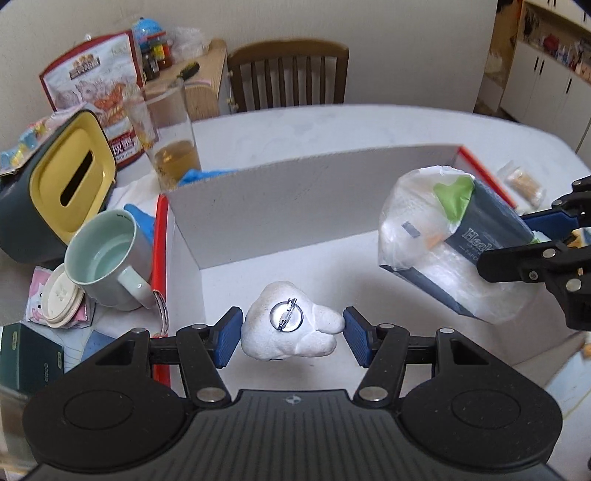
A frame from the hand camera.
Input: Estimate how far from the lens the snack bag at (96, 89) is. [cm]
Output: 30.0 centimetres
Input: For this image, is the camera closer to the yellow-topped tissue box at (63, 185) or not, when compared with the wooden chair at (288, 48)?
Output: yep
Input: So how much further back is the pale green mug at (107, 259) than the surface at (508, 312), then? [cm]
Output: 13.4 centimetres
Input: how far is it the wooden chair at (288, 48) to the white plush badge at (292, 324)
[cm]
Output: 102.1 centimetres
Input: How far into the scene is the white plush badge at (292, 324), counting from the camera? [cm]
Output: 14.0 centimetres
Input: Work out whether the surface at (187, 222) or the pack at (443, 241) is the more distant one.
Output: the surface at (187, 222)
